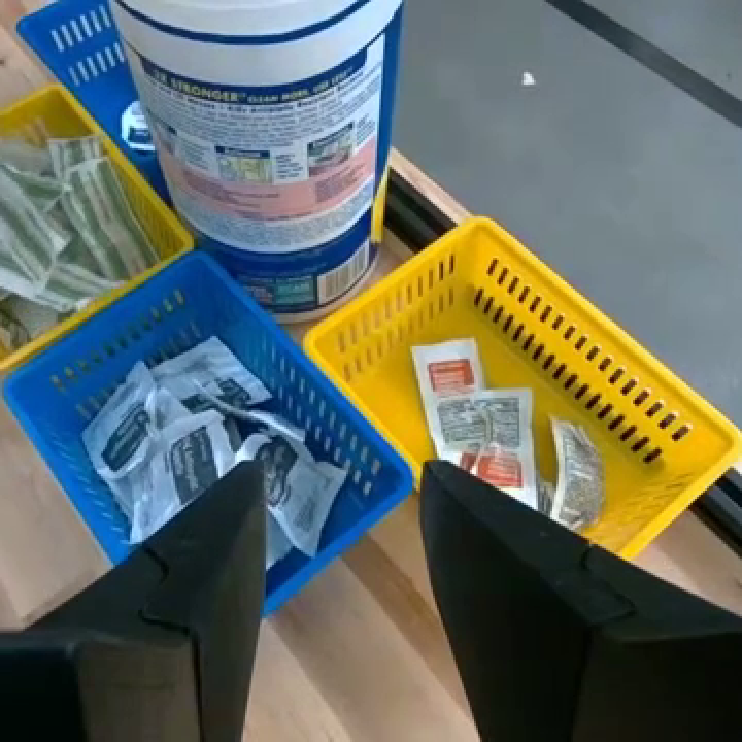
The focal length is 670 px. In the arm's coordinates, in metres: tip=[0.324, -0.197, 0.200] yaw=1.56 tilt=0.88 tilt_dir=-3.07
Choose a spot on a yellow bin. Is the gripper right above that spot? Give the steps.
Yellow bin: pixel (648, 392)
Spot straight below the gripper: (359, 646)
Gap right in the image ≈ 0.130 m
Gap up in the image ≈ 0.095 m
Image right, in the arm's axes = (cos(yaw), sin(yaw)) = (cos(1.56), sin(1.56)) = (0.011, 1.000)
Image up, in the arm's axes = (-sin(yaw), cos(yaw)) = (-1.000, 0.011)
Move = gap right × image right + gap up × image up = 0.130 × (0.011, 1.000) + 0.095 × (-1.000, 0.011) = (-0.094, 0.131) m
Goal = tip + move = (0.324, -0.197) + (-0.094, 0.131) = (0.230, -0.066) m
Distance to move = √((-0.094)² + 0.131²) = 0.161 m
Lined up (within 0.02 m)? 0.161 ≥ 0.02, so no
